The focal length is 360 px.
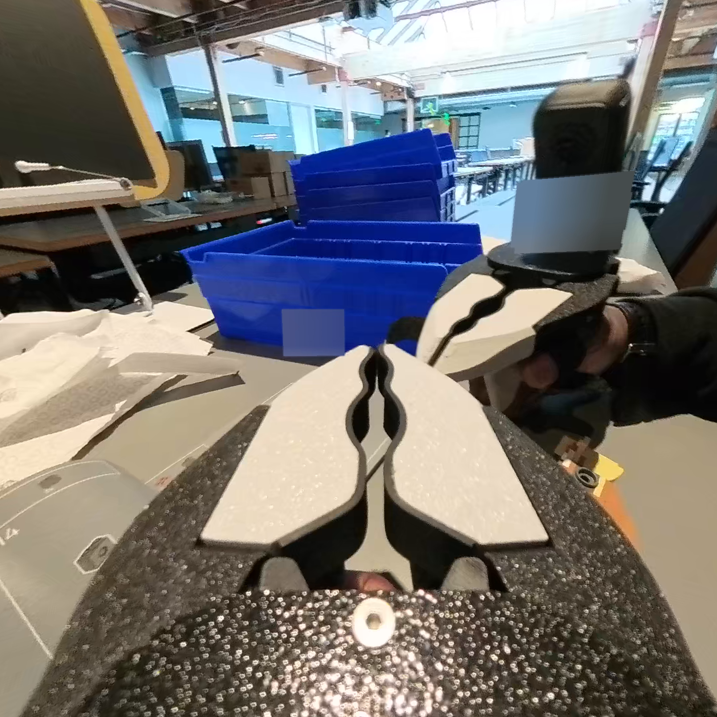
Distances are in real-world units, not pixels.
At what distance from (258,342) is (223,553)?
37.7 centimetres

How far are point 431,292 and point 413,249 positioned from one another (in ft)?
0.697

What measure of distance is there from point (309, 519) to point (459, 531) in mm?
27

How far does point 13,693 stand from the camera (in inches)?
4.77

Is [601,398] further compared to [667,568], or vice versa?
[601,398]

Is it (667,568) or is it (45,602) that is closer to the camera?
(45,602)

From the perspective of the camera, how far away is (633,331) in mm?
246

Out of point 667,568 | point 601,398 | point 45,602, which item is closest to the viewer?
point 45,602

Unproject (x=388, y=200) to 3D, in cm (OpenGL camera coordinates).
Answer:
(5.6, 28.7, -67.1)

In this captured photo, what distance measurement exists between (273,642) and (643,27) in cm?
709.3

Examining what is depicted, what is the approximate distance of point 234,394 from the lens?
1.084 feet

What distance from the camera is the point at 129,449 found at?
0.898 ft

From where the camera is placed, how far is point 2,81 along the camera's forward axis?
402 mm

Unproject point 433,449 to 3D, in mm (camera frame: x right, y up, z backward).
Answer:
(17, -21, -80)

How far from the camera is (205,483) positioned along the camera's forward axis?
0.074 m

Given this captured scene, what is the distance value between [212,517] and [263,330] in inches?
13.98

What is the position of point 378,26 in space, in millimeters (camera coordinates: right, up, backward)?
(290, 4600, -5256)

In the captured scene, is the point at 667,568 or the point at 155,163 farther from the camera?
the point at 155,163

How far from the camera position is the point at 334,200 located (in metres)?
0.709

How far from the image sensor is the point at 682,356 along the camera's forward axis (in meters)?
0.246

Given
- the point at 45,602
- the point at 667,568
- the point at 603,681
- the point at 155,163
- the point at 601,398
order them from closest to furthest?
the point at 603,681, the point at 45,602, the point at 667,568, the point at 601,398, the point at 155,163

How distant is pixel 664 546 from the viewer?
17.2 cm

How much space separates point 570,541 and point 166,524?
7.3 cm
